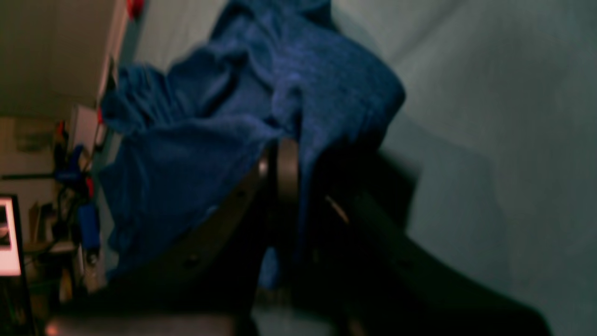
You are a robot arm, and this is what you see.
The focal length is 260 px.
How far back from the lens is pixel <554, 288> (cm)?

Maybe 9 cm.

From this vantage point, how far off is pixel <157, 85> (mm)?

It's roughly 309 mm from the lens.

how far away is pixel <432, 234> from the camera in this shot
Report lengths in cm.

12 cm or so.

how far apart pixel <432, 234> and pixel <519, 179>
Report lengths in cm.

Best guess: 4 cm.

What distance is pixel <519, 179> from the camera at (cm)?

Depth: 10 cm.

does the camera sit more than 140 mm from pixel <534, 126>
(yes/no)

No

